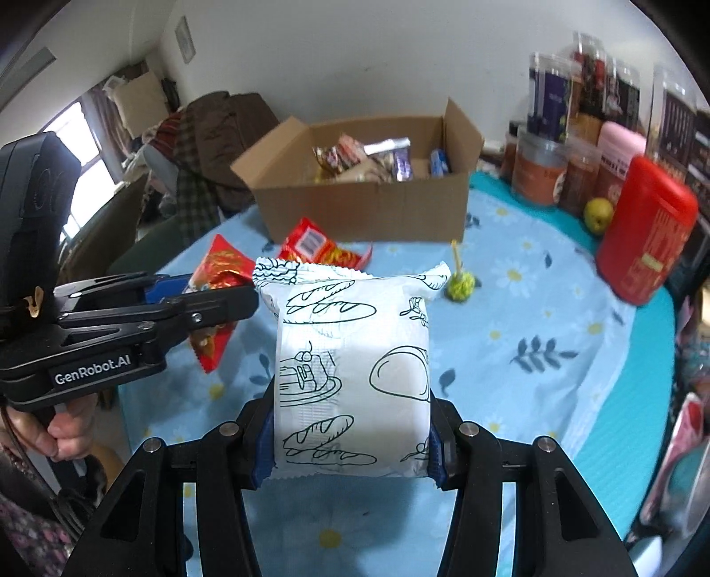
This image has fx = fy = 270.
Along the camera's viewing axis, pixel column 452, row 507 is 12.5 centimetres out.
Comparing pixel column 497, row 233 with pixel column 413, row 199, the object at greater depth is pixel column 497, row 233.
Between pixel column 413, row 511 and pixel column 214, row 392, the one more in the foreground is pixel column 413, row 511.
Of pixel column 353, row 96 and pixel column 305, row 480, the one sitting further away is pixel column 353, row 96.
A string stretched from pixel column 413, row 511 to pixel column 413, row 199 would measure 24.9 centimetres.
